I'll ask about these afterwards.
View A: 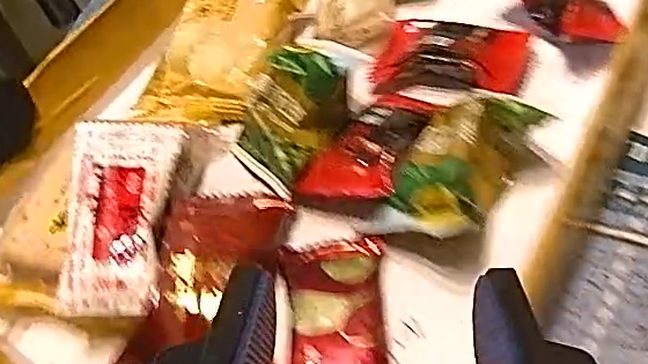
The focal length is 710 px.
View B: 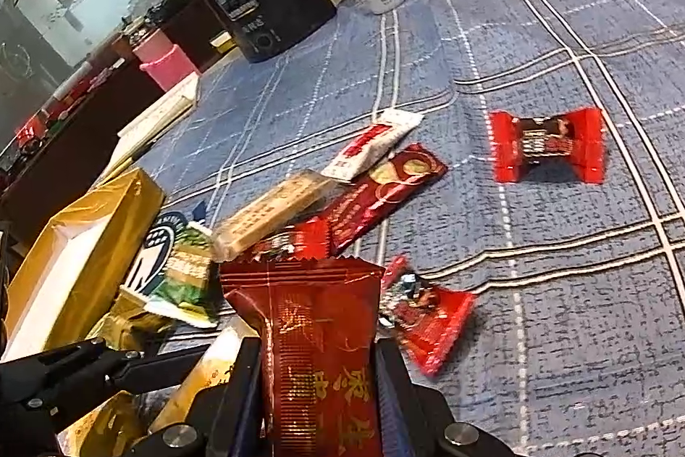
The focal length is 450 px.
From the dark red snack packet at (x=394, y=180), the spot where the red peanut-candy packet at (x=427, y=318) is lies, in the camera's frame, 0.000 m right, 0.066 m down and 0.075 m back.
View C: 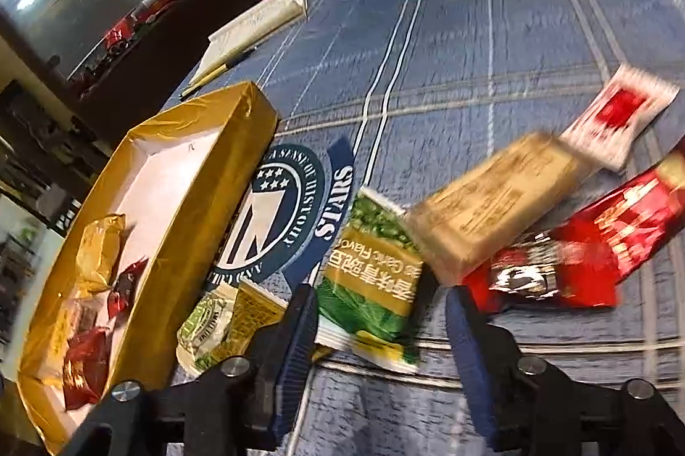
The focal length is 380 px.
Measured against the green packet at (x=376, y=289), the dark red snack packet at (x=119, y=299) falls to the left in the image.
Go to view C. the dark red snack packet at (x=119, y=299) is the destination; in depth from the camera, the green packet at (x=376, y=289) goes farther
